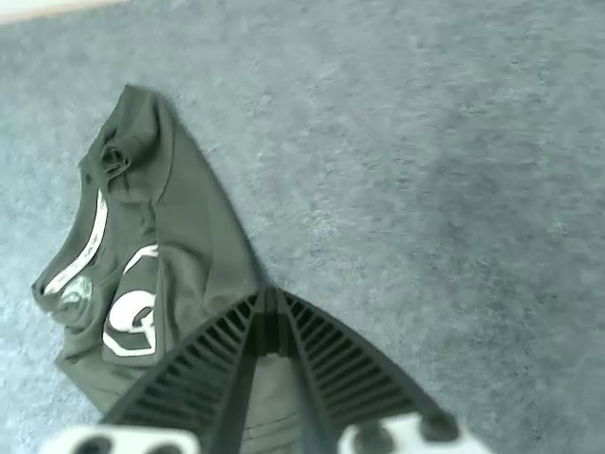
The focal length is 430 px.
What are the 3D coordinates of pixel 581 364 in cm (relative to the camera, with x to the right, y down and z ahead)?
(18.7, 9.1, 28.4)

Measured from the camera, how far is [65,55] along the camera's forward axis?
1.363 feet

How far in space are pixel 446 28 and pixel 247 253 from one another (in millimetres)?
248

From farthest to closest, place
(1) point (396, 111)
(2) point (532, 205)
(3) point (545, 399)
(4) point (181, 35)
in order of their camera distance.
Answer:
(4) point (181, 35)
(1) point (396, 111)
(2) point (532, 205)
(3) point (545, 399)

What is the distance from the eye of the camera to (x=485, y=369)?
0.963ft

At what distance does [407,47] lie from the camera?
1.173ft

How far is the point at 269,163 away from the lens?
35.5cm

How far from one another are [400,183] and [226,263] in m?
0.15

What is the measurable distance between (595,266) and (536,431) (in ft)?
0.39

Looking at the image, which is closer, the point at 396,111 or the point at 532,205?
the point at 532,205

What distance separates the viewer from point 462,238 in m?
0.32

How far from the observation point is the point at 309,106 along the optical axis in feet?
1.18

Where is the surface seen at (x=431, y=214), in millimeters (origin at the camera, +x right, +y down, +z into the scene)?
(99, -11, 323)

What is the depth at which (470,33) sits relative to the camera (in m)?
0.35

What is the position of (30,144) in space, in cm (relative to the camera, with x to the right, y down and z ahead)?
(-25.2, -7.8, 40.0)

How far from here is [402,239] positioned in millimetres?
322

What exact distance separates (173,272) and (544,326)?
0.892ft

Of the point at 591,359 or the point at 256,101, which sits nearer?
the point at 591,359

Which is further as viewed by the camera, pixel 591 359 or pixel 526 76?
pixel 526 76

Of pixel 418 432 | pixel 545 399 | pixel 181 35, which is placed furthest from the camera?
pixel 181 35

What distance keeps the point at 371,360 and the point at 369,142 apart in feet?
0.89

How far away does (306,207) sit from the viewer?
13.40 inches

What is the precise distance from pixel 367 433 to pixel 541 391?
0.875ft
